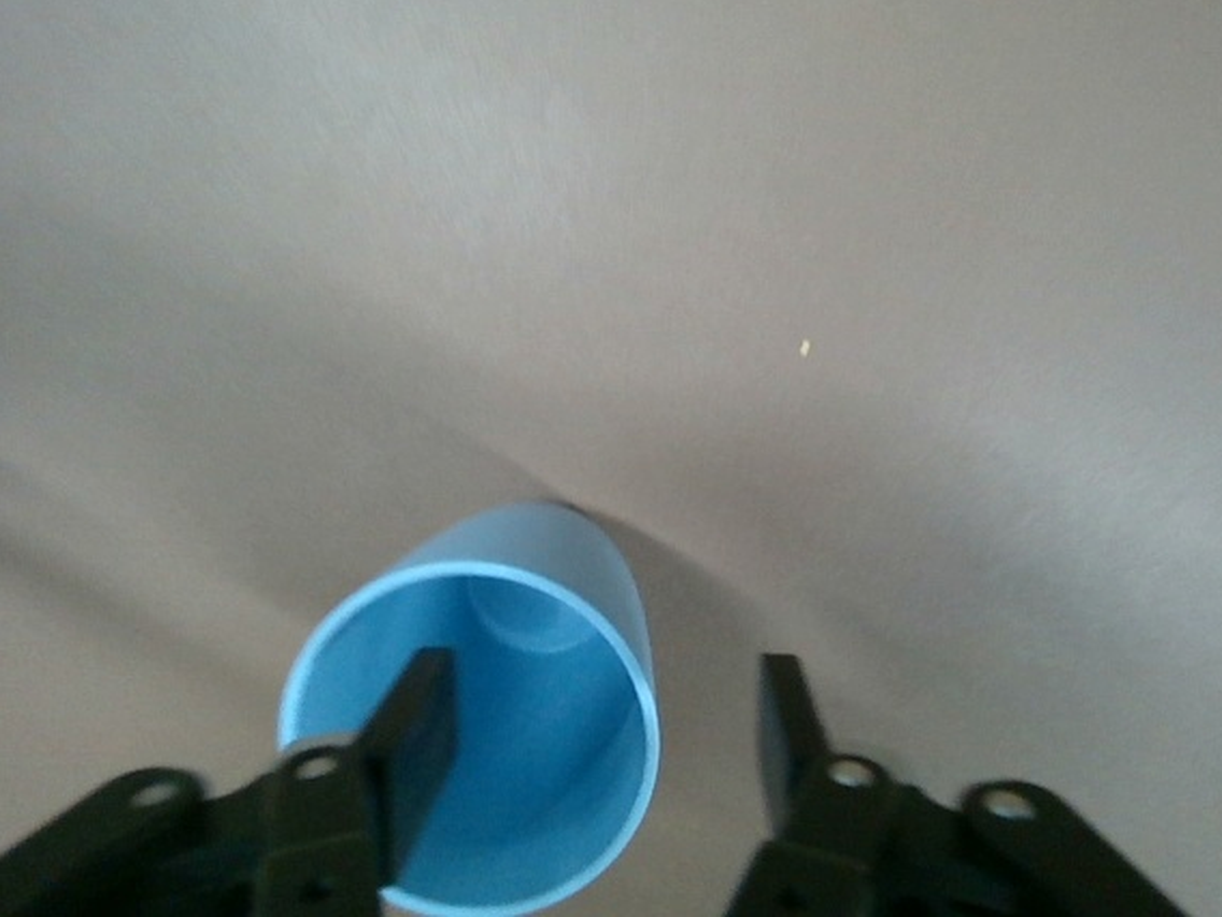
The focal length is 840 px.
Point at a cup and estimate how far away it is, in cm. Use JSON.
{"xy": [482, 724], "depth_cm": 24.5}
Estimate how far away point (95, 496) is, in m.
0.271
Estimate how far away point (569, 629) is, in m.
0.280
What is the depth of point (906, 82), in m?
0.255
